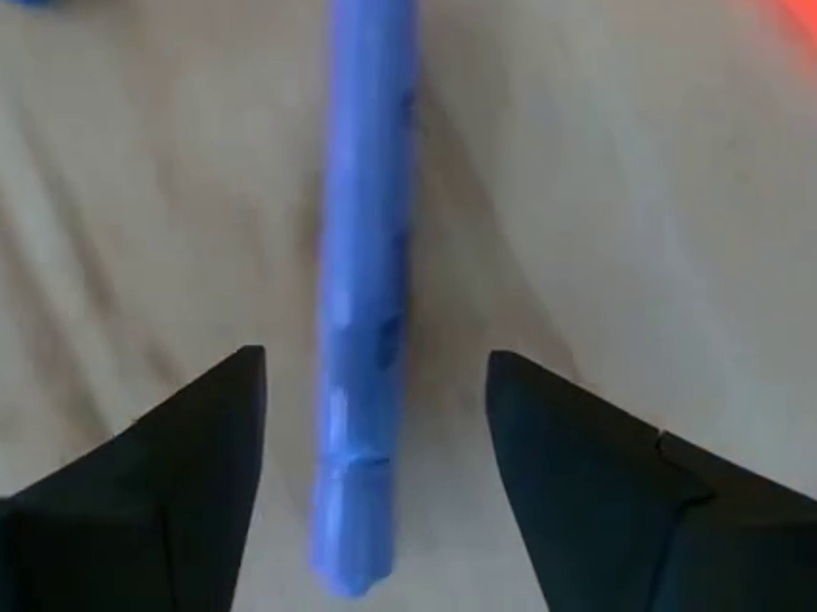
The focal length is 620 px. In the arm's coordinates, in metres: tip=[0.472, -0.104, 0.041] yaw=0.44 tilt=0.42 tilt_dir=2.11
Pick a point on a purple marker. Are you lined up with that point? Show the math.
Purple marker: pixel (363, 267)
Going straight down, the gripper lands at: (388, 379)
Gap right in the picture ≈ -0.005 m
Gap up in the picture ≈ 0.021 m
Picture right, in the arm's axes = (cos(yaw), sin(yaw)) = (cos(0.44), sin(0.44)) = (0.905, 0.426)
Picture up, in the arm's axes = (-sin(yaw), cos(yaw)) = (-0.426, 0.905)
Move = gap right × picture right + gap up × picture up = -0.005 × (0.905, 0.426) + 0.021 × (-0.426, 0.905) = (-0.013, 0.017) m
Goal = tip + move = (0.472, -0.104) + (-0.013, 0.017) = (0.459, -0.087) m
Distance to move = √((-0.013)² + 0.017²) = 0.021 m
Lined up (within 0.02 m)? 0.021 ≥ 0.02, so no
